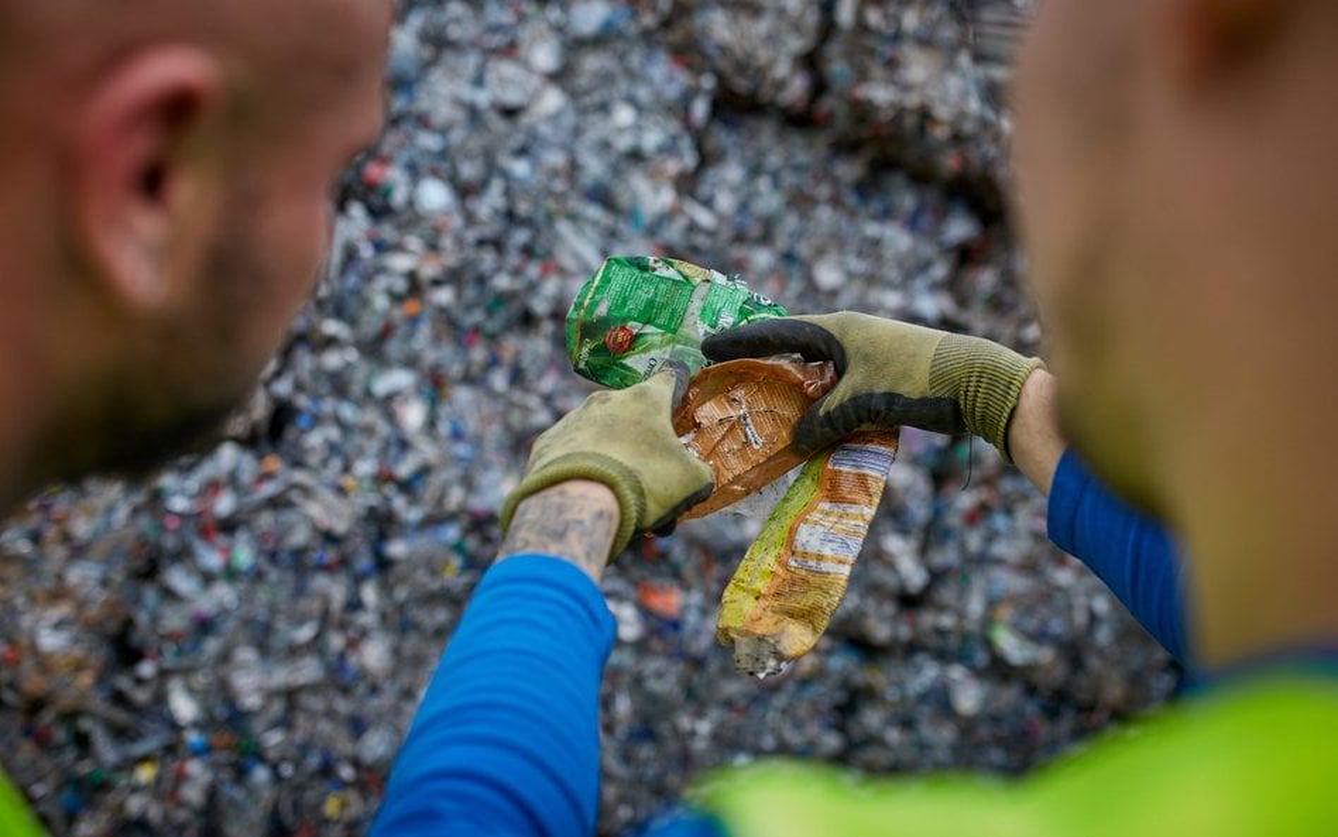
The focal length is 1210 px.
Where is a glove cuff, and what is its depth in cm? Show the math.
Location: (586, 472)
Endpoints: (521, 480), (644, 497)
Size in pixels = √((644 − 521)² + (497 − 480)²) = 124 px
Real size ≈ 7.5 cm
Depth = focal length × real size ÷ size in pixels = 1210 × 7.5 ÷ 124 = 73.2 cm
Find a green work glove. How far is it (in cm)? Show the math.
Location: (891, 376)
Endpoints: (702, 345), (1015, 395)
Size in pixels = √((1015 − 702)² + (395 − 345)²) = 317 px
Real size ≈ 21.3 cm
Depth = focal length × real size ÷ size in pixels = 1210 × 21.3 ÷ 317 = 81.3 cm
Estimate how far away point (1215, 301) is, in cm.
36.4
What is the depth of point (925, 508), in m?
1.14
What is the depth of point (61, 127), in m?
0.40
